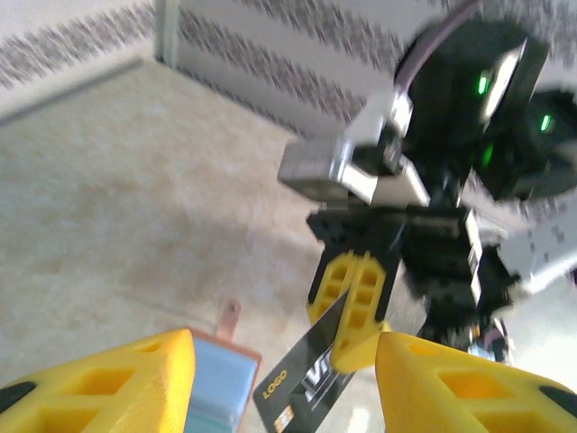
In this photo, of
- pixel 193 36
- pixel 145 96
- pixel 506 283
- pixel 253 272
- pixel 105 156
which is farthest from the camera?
pixel 193 36

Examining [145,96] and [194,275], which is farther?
[145,96]

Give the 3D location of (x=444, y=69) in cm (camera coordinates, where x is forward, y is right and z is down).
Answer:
(19.7, 9.0, -8.4)

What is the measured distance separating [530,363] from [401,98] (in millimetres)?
575

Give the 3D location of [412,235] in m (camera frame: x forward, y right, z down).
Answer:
(0.211, 0.077, 0.010)

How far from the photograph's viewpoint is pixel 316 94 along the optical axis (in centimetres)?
76.6

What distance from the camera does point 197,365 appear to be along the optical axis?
0.40 meters

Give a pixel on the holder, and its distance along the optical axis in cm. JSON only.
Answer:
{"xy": [216, 382], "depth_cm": 39.8}

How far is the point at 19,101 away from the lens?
59.4 centimetres

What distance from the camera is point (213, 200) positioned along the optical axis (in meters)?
0.58

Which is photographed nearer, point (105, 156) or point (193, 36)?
point (105, 156)

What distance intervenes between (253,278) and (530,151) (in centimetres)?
36.7

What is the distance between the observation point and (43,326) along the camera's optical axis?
39.3 centimetres

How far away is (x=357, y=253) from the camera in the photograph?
0.21 m

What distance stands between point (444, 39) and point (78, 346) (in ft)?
1.45

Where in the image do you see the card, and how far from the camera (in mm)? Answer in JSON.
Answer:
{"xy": [302, 382], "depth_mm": 174}

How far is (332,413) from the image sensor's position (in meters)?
0.42

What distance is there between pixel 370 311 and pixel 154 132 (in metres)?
0.58

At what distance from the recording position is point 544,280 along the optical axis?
1.370ft
